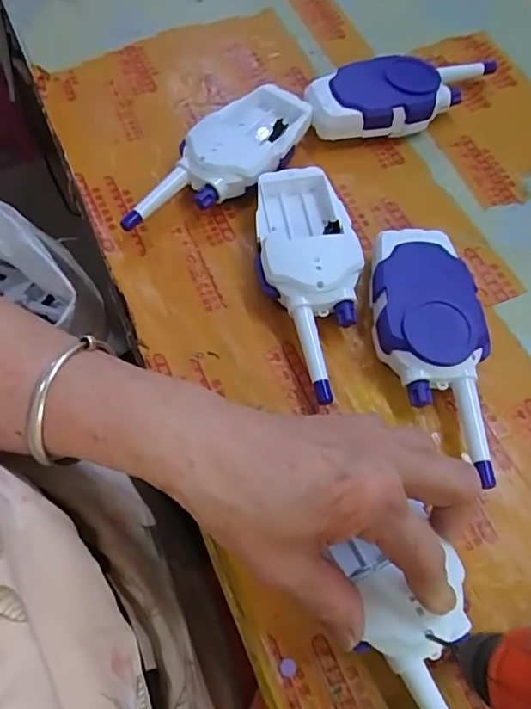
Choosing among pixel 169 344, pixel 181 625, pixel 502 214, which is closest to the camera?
pixel 181 625

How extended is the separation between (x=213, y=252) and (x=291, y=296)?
0.08 meters

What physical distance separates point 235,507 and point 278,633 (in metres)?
0.11

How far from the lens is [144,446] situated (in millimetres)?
211

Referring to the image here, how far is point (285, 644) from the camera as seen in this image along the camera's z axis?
262mm

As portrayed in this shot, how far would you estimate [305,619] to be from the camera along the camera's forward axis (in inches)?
10.51

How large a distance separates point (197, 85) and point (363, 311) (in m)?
0.25

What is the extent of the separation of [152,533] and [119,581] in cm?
4.8

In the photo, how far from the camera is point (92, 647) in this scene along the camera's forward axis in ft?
0.69

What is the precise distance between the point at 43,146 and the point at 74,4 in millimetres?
767

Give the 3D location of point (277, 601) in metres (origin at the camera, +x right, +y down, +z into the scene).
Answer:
(0.007, 0.129, 0.270)

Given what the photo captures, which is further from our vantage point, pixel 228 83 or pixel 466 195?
pixel 228 83

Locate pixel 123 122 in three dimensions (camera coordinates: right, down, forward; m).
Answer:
(-0.119, -0.194, 0.430)

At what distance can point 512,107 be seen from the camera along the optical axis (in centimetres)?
43.2

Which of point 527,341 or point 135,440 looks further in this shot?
point 527,341

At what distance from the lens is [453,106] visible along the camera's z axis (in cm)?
42.4

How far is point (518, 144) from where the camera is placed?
411 millimetres

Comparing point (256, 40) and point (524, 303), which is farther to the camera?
point (256, 40)

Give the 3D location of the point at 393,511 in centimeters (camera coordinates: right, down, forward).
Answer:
(4.9, 6.0, 19.7)

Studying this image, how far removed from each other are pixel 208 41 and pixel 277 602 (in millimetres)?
468

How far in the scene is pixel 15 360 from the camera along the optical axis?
235 mm

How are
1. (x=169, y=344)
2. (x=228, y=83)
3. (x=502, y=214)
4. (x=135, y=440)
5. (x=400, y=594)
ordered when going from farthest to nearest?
(x=228, y=83), (x=502, y=214), (x=169, y=344), (x=400, y=594), (x=135, y=440)

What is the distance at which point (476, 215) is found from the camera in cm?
38.7
